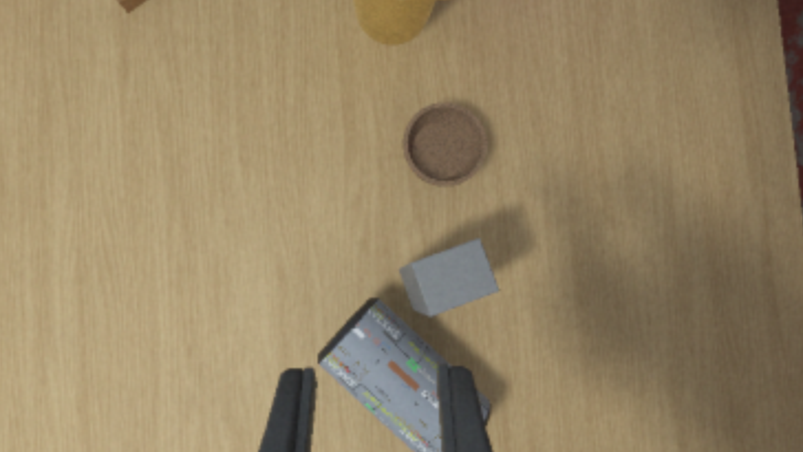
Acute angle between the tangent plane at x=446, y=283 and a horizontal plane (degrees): 0
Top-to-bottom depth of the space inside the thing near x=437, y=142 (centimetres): 1.7
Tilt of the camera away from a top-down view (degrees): 8
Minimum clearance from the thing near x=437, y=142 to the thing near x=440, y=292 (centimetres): 5.0
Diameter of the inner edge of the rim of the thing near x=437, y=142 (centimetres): 6.0
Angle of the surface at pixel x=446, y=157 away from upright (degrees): 90
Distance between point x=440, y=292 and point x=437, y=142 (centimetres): 16.0
